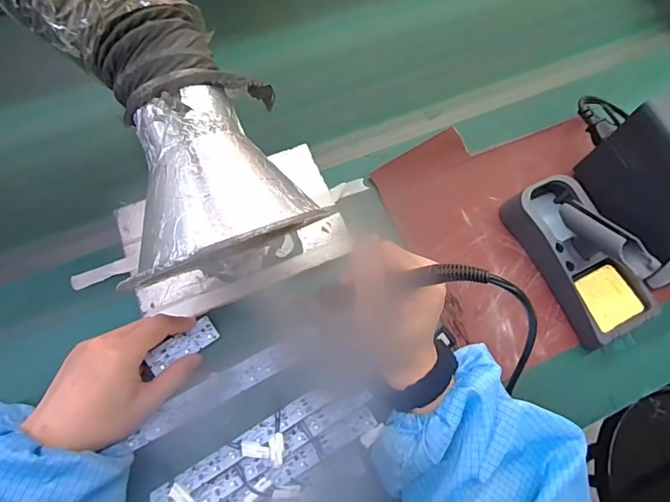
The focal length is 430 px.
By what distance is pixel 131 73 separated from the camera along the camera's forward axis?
0.974ft

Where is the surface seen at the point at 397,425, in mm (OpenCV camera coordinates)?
(51, 141, 347)

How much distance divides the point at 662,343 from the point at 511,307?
0.524 feet

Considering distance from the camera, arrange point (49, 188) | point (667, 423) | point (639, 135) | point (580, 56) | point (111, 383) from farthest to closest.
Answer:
point (667, 423) → point (580, 56) → point (49, 188) → point (639, 135) → point (111, 383)

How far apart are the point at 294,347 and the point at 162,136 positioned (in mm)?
220

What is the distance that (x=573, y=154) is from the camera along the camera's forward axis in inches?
19.48

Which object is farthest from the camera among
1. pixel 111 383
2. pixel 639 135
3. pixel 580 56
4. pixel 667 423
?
pixel 667 423

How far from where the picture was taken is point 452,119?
1.715 feet

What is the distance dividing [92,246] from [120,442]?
0.196 metres

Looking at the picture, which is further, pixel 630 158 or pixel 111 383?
pixel 630 158

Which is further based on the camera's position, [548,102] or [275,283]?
[548,102]

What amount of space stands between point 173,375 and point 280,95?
12.88 inches

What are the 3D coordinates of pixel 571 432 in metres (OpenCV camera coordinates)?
(0.184, 0.141, 0.334)

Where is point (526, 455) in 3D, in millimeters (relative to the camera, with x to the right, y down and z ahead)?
(151, 161, 339)

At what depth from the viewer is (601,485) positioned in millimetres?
671

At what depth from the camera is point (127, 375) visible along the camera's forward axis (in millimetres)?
344

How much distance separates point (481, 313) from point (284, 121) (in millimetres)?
302

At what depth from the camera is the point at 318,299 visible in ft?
1.399

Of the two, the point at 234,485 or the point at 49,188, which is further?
the point at 49,188

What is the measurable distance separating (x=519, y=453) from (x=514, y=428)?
0.025m

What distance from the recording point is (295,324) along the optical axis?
1.373 feet

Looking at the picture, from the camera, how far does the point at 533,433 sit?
1.102ft

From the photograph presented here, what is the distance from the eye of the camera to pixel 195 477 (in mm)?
359
